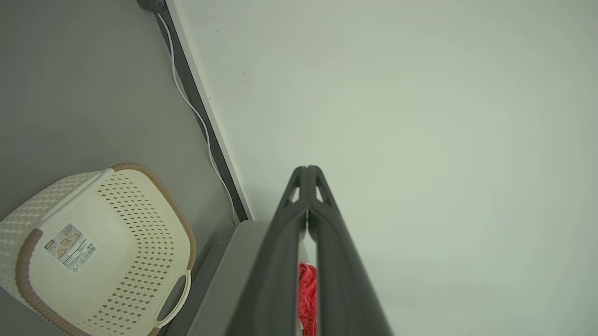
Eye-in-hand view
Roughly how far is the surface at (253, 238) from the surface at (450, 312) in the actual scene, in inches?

42.2 inches

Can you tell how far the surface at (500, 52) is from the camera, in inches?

17.7 inches

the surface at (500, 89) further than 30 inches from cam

Nope

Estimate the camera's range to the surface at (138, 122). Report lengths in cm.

48.8 centimetres

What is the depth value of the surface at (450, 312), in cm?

105.4 centimetres

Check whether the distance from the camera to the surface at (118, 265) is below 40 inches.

Yep

